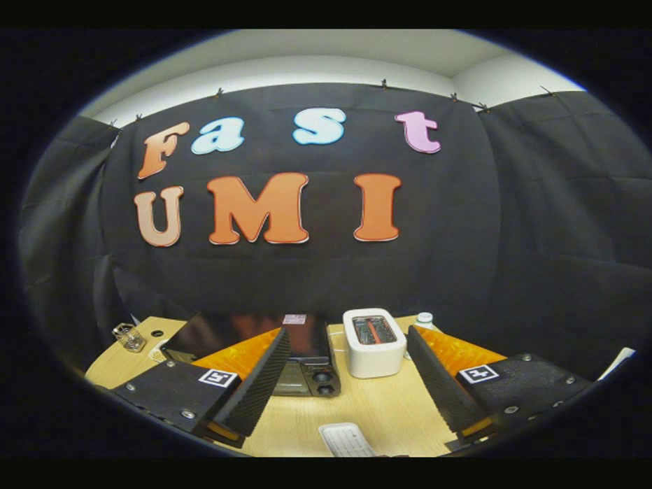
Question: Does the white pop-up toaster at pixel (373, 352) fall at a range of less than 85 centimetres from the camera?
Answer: Yes

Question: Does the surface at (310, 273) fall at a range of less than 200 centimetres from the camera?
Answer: Yes

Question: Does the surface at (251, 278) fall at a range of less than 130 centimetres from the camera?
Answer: Yes

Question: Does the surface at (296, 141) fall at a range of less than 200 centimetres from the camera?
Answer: Yes

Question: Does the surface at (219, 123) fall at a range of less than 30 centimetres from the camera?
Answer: No

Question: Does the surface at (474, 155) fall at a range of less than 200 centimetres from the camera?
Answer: Yes

